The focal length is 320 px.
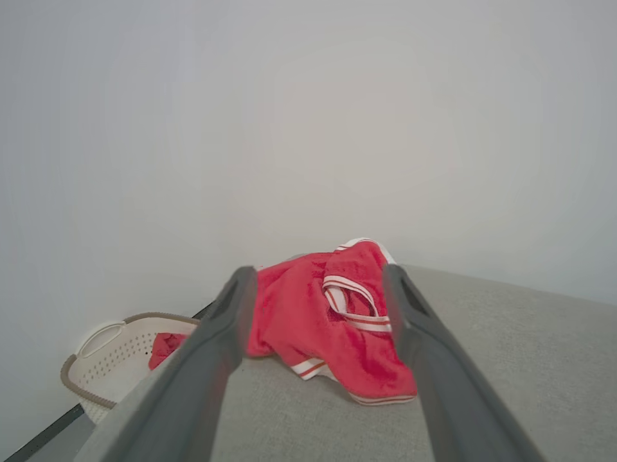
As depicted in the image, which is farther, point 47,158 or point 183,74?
point 183,74

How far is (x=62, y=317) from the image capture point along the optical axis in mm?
606

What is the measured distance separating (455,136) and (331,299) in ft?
1.472

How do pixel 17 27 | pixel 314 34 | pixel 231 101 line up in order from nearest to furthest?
pixel 17 27
pixel 314 34
pixel 231 101

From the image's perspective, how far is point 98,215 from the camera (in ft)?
2.122

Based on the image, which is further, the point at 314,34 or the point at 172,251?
the point at 172,251

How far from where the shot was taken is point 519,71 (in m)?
0.555

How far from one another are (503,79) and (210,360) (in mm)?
701

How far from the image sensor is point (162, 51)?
2.400 ft

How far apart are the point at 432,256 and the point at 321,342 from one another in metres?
0.501

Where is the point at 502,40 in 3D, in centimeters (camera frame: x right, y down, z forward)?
(35.1, -34.7, 55.2)

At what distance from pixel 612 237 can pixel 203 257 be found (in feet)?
3.262

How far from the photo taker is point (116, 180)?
67.3 cm

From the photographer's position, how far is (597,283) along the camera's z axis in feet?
1.950

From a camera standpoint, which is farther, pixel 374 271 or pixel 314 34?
pixel 314 34

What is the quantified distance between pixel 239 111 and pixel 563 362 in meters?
0.782

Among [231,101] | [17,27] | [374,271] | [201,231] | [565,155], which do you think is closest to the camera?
[374,271]

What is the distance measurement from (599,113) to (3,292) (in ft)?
3.481

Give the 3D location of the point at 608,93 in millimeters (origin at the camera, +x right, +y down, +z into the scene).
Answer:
(525, -244, 512)

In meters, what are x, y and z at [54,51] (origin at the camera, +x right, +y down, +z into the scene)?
(-0.424, -0.300, 0.536)

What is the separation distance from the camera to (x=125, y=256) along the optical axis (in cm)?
71.7

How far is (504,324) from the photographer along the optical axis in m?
0.376

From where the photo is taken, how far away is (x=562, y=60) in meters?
0.526
